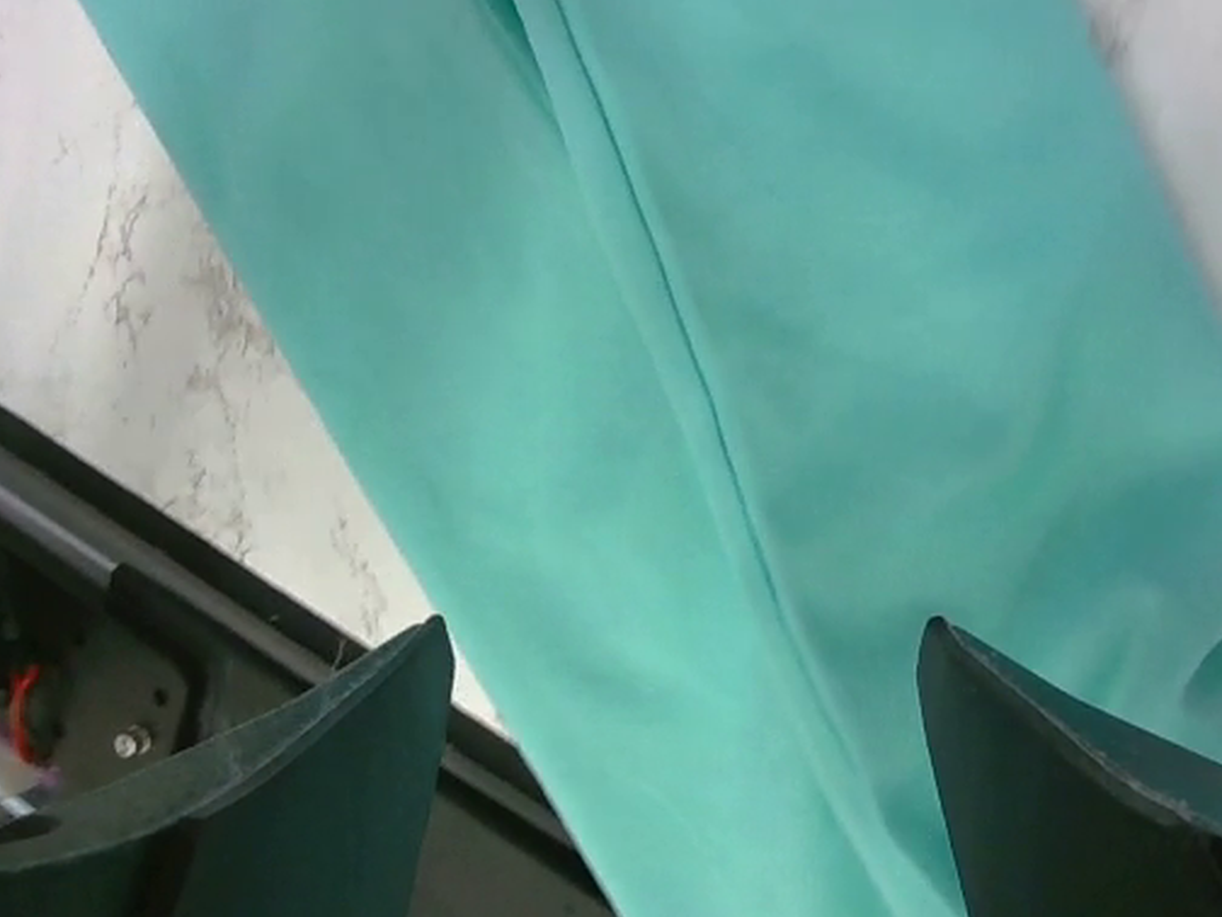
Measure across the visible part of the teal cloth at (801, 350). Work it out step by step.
Physical size ≈ 21.6 cm
Endpoints: (419, 573), (1140, 154)
Apparent size = √((1140 - 419)² + (573 - 154)²) = 834 px
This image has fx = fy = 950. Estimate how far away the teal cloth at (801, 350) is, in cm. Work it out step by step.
Depth = focal length × physical size / apparent size = 950 × 21.6 / 834 = 24.6 cm
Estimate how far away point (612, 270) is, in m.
0.244
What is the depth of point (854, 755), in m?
0.243
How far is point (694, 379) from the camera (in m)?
0.242
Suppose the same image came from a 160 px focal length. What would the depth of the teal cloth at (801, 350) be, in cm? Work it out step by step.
Depth = focal length × physical size / apparent size = 160 × 21.6 / 834 = 4.1 cm
